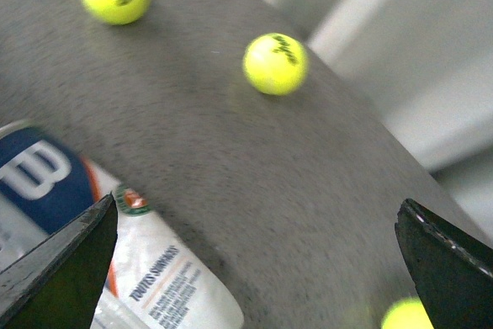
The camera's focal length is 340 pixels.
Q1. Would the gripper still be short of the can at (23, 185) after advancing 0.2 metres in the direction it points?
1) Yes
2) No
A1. 2) No

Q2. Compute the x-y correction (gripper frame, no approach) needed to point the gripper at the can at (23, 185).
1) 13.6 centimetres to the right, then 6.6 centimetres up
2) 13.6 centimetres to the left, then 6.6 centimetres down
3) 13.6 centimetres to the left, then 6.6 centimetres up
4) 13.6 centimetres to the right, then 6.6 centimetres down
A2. 2) 13.6 centimetres to the left, then 6.6 centimetres down

